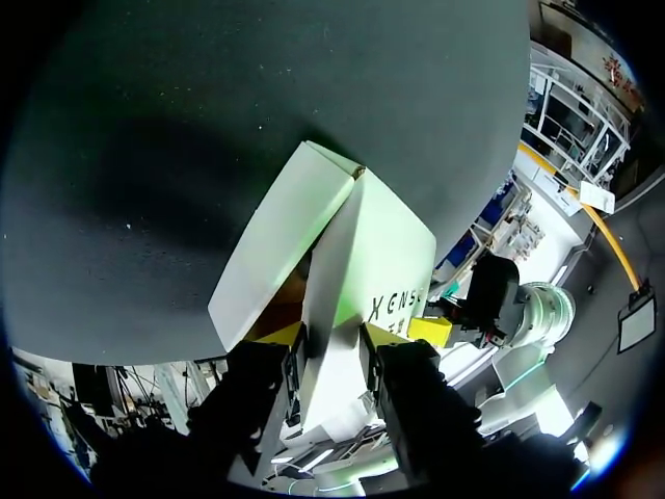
Operator: Which is at less depth: pixel <370, 318> or pixel <321, 102>?
Robot: Pixel <321, 102>.
Operator: How far back from the lens is pixel <512, 229>?
Robot: Around 350.6 cm.
Operator: Camera-to-pixel <346, 131> range?
Robot: Around 11.7 cm.
Operator: Straight-line distance, pixel <512, 229> to pixel <384, 340>?
Robot: Around 509.0 cm.
Operator: What is the depth value of pixel <384, 340>?
Robot: Around 8.4 cm.
